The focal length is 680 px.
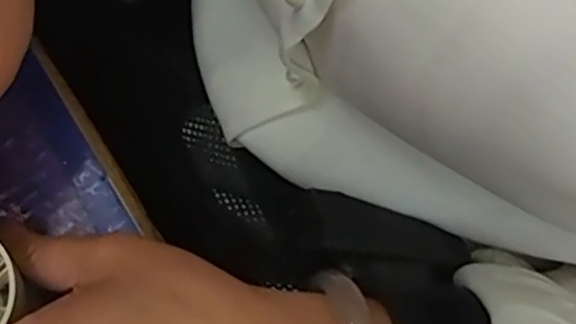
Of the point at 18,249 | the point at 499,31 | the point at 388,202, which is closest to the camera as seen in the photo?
the point at 499,31

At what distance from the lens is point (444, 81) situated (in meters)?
0.21

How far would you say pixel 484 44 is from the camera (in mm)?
202

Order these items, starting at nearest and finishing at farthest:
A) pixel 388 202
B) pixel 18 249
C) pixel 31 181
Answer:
pixel 18 249 → pixel 31 181 → pixel 388 202

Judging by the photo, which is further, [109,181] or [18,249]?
[109,181]

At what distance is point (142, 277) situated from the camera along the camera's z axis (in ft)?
0.72

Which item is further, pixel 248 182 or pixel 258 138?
pixel 248 182

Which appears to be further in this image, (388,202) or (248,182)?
(248,182)

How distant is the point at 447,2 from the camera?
205 mm

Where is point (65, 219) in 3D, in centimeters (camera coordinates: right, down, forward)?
(-9.3, 2.4, 27.5)

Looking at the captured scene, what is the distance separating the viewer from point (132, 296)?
21.5cm

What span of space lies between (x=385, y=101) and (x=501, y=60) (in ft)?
0.16

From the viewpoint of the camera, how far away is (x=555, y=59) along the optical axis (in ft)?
0.63

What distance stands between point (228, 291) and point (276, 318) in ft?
0.06

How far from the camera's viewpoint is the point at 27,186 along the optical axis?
27.6 cm

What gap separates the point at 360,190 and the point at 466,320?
81 millimetres

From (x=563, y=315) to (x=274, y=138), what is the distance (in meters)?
0.13

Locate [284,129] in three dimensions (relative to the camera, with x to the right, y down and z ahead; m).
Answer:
(-0.003, -0.015, 0.319)

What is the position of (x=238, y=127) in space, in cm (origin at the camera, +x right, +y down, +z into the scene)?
(-2.5, -1.6, 32.6)

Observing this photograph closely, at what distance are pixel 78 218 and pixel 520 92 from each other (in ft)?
0.57

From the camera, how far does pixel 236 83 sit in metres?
0.33

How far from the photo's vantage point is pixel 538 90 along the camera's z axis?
0.640 ft

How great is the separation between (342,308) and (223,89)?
0.430ft
